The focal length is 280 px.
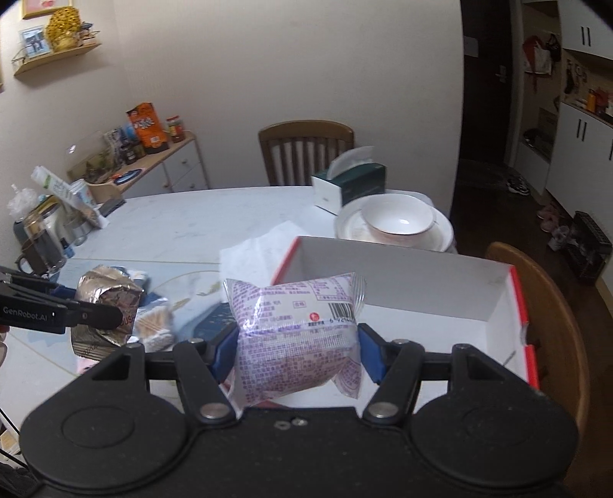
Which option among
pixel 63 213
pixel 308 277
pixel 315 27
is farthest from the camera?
pixel 315 27

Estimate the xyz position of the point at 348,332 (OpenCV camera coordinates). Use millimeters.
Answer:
(22, 32, 126)

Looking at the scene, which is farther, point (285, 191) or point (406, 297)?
point (285, 191)

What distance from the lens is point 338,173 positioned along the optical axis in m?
0.557

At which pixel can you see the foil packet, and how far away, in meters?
(110, 280), 0.208 meters

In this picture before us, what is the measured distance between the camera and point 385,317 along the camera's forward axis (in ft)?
1.239

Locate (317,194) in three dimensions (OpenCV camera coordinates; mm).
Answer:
(38, -145, 604)

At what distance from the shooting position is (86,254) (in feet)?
2.048

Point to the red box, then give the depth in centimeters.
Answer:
(402, 284), 35.4 centimeters

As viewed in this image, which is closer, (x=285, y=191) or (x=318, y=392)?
(x=318, y=392)

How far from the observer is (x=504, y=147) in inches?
89.05

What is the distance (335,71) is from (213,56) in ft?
1.851

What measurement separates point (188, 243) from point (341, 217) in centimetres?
32.7

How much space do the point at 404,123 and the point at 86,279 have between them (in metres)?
1.271

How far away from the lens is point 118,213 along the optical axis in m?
0.778

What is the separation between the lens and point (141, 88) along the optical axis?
1.138 meters

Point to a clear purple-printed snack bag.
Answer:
(297, 337)

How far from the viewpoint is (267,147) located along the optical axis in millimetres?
1257

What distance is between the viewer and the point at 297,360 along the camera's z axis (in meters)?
0.119

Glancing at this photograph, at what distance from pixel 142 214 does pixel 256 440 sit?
83.8 cm
